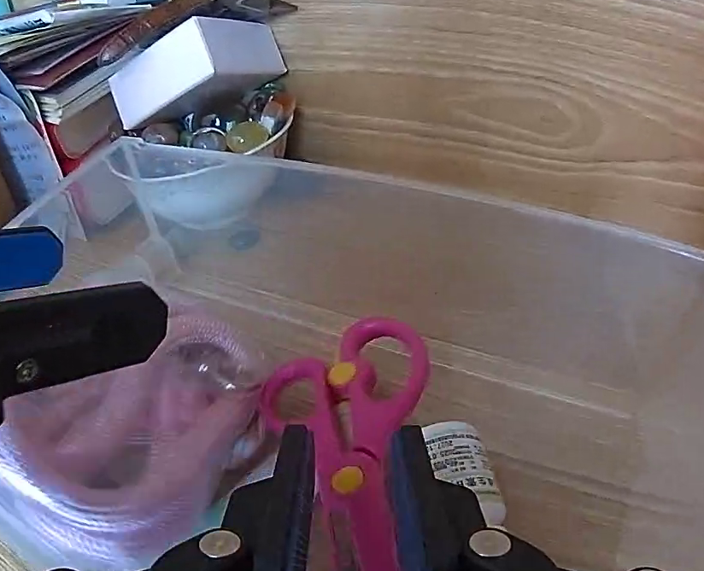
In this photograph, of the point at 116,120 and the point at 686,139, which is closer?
the point at 686,139

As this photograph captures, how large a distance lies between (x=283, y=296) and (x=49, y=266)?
0.12 m

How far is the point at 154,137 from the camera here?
263 millimetres

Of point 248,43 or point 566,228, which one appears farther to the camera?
point 248,43

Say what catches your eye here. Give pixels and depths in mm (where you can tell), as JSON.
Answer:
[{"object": "bagged pink rope coil", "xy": [118, 457]}, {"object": "small white bottle", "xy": [462, 457], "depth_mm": 151}]

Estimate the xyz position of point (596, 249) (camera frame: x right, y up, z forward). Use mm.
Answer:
(81, 13, 163)

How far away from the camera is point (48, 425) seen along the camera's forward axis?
4.83 inches

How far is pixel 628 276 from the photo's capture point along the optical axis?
0.16 m

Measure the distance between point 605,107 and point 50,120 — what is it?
11.72 inches

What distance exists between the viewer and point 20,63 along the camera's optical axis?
226 mm

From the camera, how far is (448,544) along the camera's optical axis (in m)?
0.08

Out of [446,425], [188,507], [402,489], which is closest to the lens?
[402,489]

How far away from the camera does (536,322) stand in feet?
0.64

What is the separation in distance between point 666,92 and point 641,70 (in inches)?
0.68

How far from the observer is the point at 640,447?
17.6 centimetres

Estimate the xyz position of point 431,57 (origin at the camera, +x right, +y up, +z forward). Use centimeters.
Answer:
(4.3, 12.2, 26.2)

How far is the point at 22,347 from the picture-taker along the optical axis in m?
0.08

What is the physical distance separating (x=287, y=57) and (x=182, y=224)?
0.400 feet
